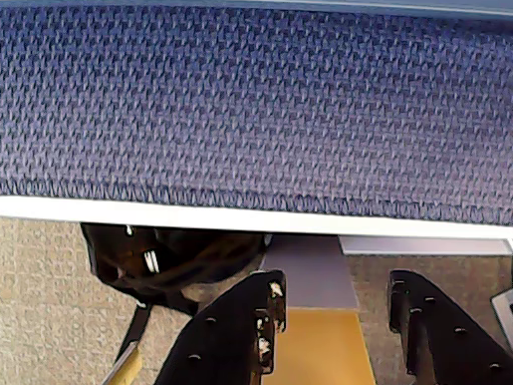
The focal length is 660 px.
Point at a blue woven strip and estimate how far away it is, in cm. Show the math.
Location: (329, 113)
Opposite edges: (300, 210), (311, 13)
Span in pixels = sqrt((311 - 300)**2 + (210 - 13)**2) = 197 px
True span ~ 7.7 cm
Distance from the camera = focal length * true span / span in pixels = 660 * 7.7 / 197 = 25.8 cm
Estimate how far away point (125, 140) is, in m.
0.252
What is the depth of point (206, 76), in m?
0.250
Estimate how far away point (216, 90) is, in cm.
25.1
